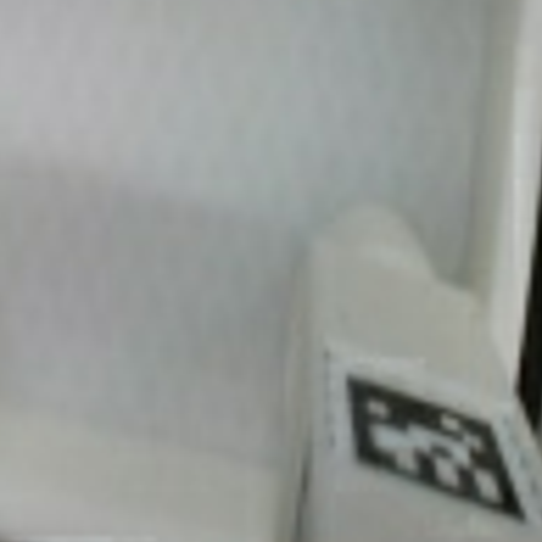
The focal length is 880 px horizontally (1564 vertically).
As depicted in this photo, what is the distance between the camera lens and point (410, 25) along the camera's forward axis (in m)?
0.178

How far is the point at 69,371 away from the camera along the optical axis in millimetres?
191

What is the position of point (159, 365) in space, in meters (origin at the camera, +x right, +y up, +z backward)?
(-0.023, -0.011, -0.190)

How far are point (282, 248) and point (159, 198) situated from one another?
0.026 m

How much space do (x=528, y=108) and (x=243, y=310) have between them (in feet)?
0.209

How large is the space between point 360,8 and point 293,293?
0.036 meters

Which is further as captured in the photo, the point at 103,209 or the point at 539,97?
the point at 103,209

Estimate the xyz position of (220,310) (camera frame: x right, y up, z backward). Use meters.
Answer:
(-0.010, -0.005, -0.187)

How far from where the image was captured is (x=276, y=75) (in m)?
0.181

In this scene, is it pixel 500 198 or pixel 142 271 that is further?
pixel 142 271

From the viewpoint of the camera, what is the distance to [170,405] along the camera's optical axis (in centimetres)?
19.1

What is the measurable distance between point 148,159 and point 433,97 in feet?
0.193

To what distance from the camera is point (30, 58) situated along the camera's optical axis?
182 millimetres

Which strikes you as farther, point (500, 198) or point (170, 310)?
point (170, 310)

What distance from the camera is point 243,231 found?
18.5cm

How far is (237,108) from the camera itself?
18.2cm

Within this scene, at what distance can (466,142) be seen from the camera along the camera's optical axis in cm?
18.1

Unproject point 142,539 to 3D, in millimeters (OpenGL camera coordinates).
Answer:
(-26, -31, -184)

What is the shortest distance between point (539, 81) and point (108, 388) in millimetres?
95

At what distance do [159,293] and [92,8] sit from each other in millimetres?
35

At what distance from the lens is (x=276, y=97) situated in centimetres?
18.1
